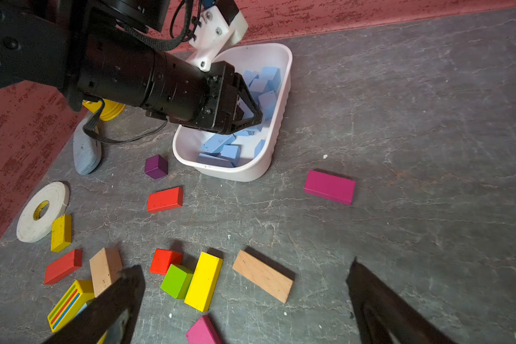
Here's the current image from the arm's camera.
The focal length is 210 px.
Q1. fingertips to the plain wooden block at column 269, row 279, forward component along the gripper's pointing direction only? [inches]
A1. 4 in.

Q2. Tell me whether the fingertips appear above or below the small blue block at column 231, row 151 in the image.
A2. Below.

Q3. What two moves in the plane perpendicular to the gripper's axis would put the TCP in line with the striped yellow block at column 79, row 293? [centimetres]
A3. Left: 24 cm and down: 22 cm.

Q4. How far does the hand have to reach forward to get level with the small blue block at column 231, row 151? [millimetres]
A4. 263 mm.

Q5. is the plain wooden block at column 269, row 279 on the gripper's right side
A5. Yes.

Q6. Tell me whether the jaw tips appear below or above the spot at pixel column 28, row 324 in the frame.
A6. Above.

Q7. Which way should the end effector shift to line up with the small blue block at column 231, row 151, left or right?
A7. Left.

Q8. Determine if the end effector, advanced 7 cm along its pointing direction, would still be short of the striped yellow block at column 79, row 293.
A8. Yes.

